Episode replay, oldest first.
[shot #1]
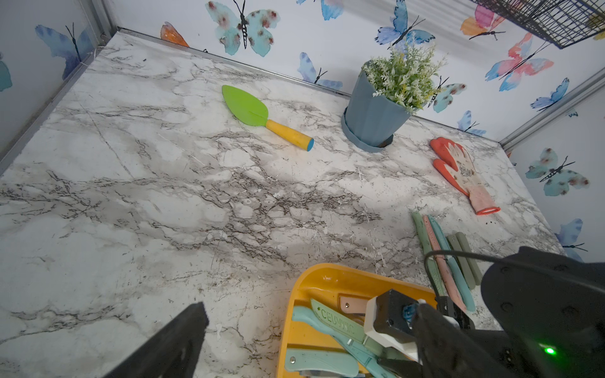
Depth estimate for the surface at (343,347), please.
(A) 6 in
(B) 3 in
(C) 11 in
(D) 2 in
C
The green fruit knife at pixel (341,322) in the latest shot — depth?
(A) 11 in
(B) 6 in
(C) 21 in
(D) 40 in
A
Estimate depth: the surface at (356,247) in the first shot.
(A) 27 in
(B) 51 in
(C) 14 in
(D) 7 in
C
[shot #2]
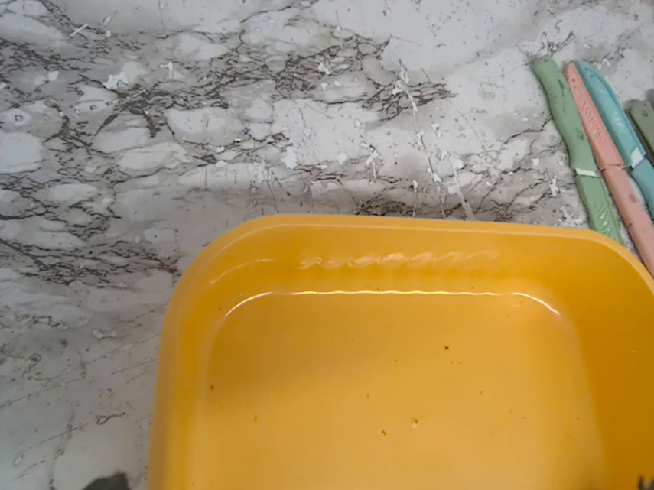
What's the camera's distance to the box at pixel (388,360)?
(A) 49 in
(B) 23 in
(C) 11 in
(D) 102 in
C
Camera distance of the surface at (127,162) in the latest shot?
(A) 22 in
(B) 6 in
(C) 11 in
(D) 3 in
C
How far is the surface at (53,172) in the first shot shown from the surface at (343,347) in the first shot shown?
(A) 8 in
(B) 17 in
B
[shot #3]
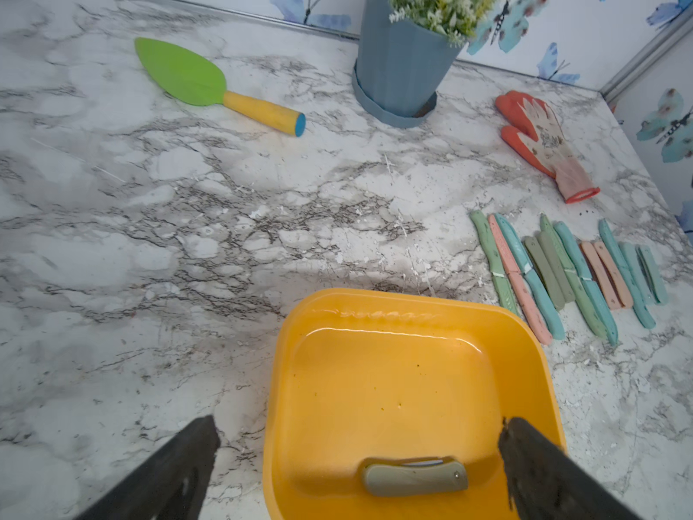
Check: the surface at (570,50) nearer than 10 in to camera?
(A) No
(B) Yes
A
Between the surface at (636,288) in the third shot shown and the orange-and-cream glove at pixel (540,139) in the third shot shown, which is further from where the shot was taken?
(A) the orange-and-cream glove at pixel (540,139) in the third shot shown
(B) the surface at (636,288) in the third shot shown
A
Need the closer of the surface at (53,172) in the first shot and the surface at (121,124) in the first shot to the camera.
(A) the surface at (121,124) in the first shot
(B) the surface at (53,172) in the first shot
B
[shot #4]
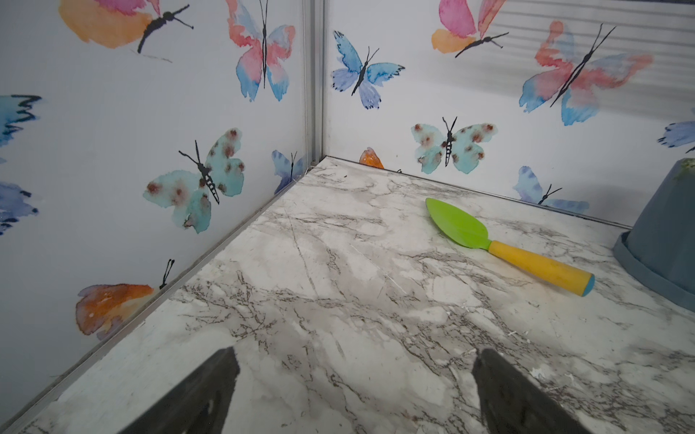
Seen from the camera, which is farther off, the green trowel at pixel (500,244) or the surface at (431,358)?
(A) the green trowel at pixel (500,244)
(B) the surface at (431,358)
A
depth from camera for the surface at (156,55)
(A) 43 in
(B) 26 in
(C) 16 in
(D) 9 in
D
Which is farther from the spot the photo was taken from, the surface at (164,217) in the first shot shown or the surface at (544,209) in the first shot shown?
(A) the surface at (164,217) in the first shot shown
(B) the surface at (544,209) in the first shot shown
B
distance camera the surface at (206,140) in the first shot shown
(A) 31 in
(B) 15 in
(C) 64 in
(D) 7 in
B
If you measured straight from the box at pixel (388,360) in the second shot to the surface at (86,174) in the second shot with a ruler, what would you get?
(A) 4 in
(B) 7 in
B
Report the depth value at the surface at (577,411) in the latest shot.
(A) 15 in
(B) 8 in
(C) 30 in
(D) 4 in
B
